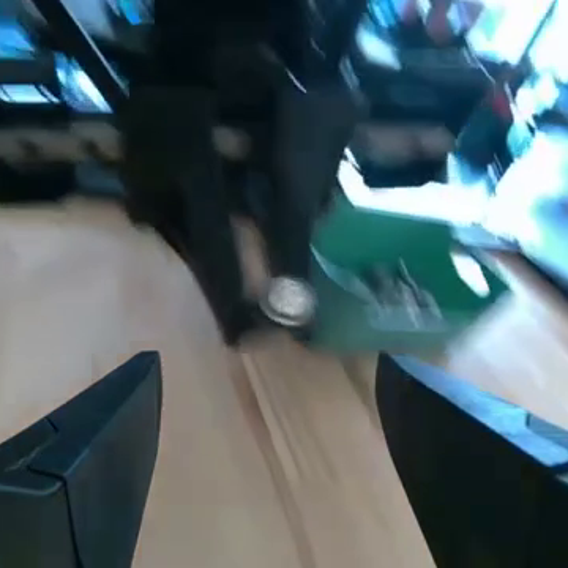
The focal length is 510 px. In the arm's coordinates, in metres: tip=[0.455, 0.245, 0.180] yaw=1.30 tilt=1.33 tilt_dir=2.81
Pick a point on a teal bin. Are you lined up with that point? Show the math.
Teal bin: pixel (366, 239)
Going straight down, the gripper lands: below the image
Offset right in the image ~ 0.176 m
Offset up in the image ~ 0.384 m
Image right, in the arm's axes = (cos(yaw), sin(yaw)) = (cos(1.30), sin(1.30)) = (0.267, 0.964)
Image up, in the arm's axes = (-sin(yaw), cos(yaw)) = (-0.964, 0.267)
Move = offset right * image right + offset up * image up = 0.176 * (0.267, 0.964) + 0.384 * (-0.964, 0.267) = (-0.323, 0.272) m
Target = tip + move = (0.455, 0.245) + (-0.323, 0.272) = (0.132, 0.517) m
Distance to move = sqrt((-0.323)**2 + 0.272**2) = 0.422 m
Lined up (within 0.02 m)? 0.422 >= 0.02, so no
